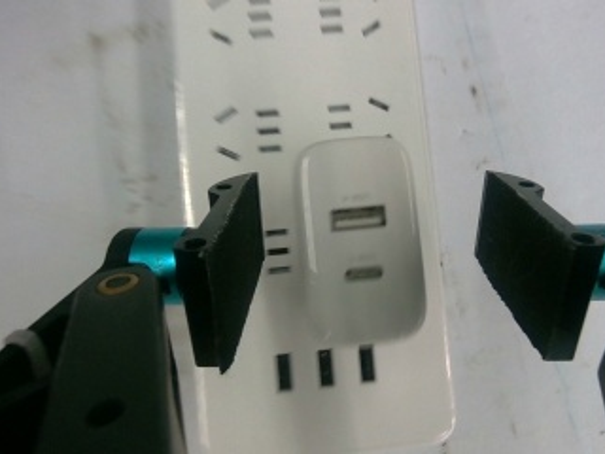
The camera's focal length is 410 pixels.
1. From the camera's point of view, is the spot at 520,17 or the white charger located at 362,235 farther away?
The spot at 520,17.
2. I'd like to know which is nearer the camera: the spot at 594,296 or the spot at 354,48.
The spot at 594,296.
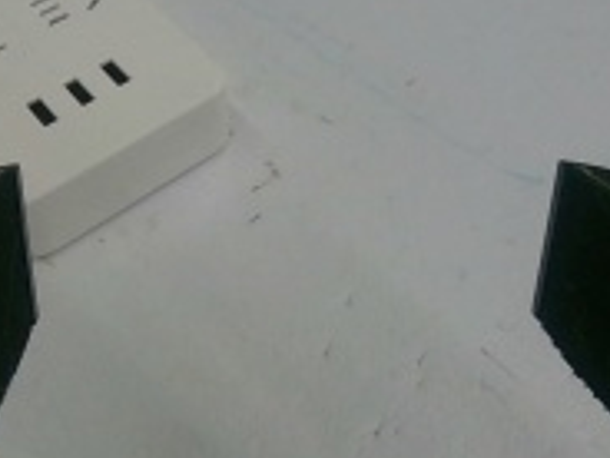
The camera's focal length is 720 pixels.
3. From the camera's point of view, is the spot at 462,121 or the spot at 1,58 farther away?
The spot at 462,121.
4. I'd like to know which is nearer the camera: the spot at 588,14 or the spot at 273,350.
The spot at 273,350.
